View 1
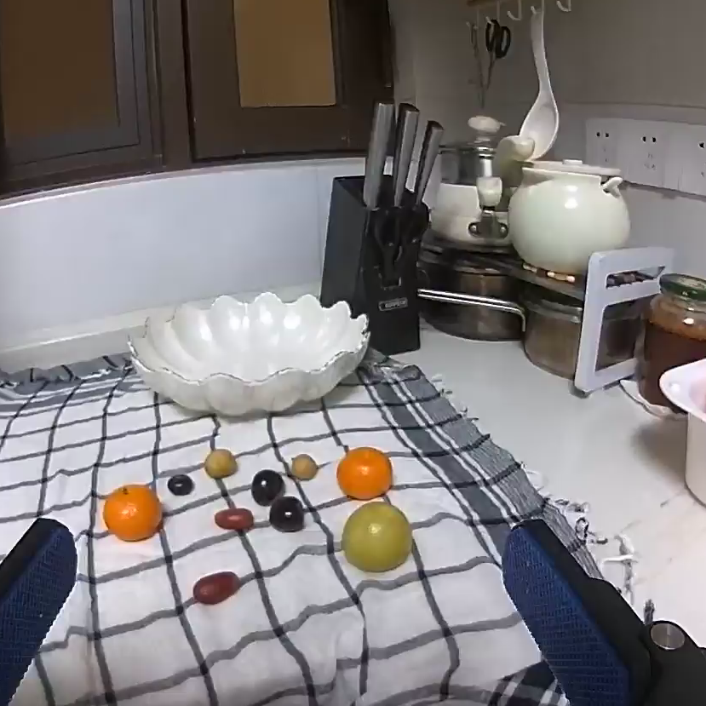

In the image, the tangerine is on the left.
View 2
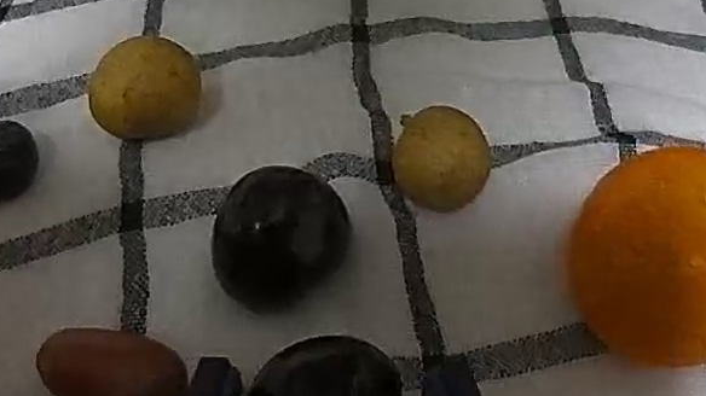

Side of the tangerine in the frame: right.
